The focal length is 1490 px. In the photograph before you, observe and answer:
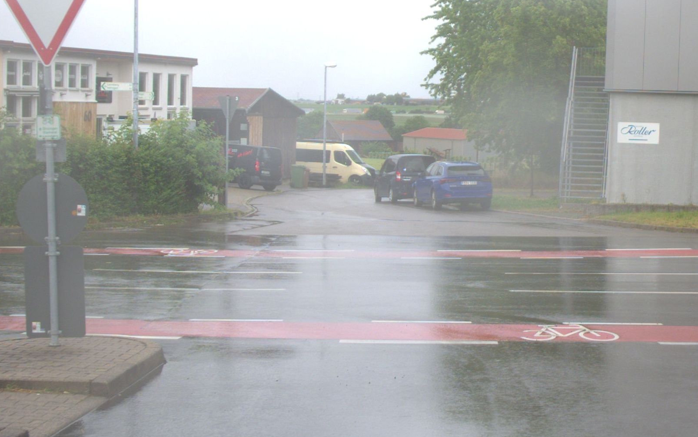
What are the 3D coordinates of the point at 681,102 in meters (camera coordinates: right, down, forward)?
(9.67, -3.35, 43.19)

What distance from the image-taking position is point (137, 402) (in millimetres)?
10900

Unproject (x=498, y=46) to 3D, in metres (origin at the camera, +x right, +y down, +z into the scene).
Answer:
(7.48, -8.55, 74.35)

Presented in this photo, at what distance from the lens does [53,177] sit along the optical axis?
108 ft

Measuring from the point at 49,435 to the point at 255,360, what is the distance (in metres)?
3.43

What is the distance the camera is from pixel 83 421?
31.2ft

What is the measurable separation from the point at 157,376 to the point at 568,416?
3.43 meters

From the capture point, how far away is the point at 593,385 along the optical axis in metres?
11.3

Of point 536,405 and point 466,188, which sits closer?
point 536,405

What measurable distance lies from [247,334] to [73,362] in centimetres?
348

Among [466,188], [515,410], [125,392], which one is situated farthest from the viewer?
[466,188]

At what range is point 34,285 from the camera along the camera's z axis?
32.5m

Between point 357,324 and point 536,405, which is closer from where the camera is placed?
point 536,405

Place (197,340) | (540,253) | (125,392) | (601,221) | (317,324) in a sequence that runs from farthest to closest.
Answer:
(601,221), (540,253), (317,324), (197,340), (125,392)

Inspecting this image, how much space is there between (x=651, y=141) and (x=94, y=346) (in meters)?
33.1

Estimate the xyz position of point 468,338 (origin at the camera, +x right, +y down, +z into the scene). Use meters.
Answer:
(1.20, 1.20, 14.92)

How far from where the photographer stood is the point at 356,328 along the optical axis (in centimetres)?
1568

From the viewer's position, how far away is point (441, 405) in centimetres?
1035

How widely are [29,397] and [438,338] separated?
5515mm

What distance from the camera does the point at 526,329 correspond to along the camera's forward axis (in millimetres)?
15571

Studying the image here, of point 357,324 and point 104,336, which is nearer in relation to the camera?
point 104,336

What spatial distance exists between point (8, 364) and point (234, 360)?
1827 millimetres

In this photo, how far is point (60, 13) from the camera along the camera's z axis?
39.4 feet
